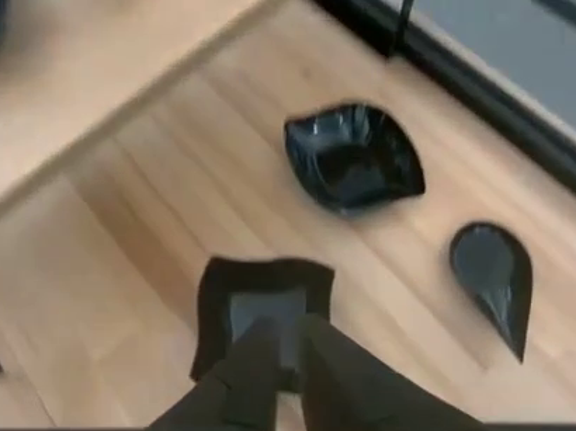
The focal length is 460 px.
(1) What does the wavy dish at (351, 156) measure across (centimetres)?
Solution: Something like 8.3 cm.
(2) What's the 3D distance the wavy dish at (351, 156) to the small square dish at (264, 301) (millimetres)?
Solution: The distance is about 122 mm.
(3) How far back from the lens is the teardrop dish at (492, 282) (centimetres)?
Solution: The depth is 29.7 cm.
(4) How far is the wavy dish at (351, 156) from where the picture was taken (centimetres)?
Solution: Somewhere near 32.9 cm.
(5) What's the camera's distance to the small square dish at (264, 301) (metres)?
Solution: Around 0.317 m.
